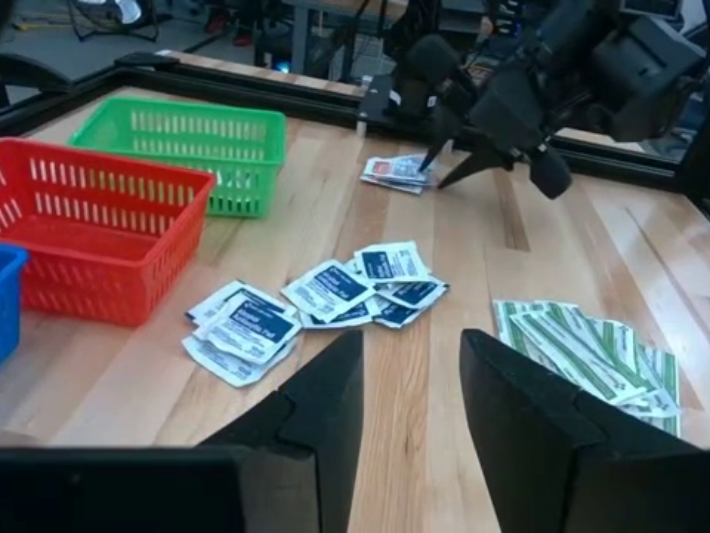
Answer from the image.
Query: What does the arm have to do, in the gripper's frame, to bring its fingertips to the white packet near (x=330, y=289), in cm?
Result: 3.9 cm left; 7.0 cm down; 21.1 cm forward.
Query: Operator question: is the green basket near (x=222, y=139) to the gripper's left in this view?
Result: Yes.
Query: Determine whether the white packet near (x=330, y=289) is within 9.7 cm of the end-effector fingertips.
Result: No.
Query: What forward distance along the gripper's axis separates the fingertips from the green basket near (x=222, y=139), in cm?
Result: 36.9 cm.
